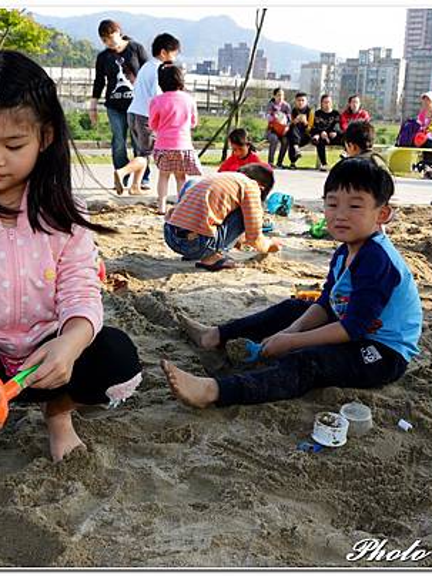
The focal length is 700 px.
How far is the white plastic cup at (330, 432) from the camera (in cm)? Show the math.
Edge pixels: (312, 430), (348, 430)
Real size ≈ 10.8 cm
Apparent size = 348 - 312 = 36 px
Distance from the camera = focal length * real size / apparent size = 700 * 10.8 / 36 = 210.0 cm
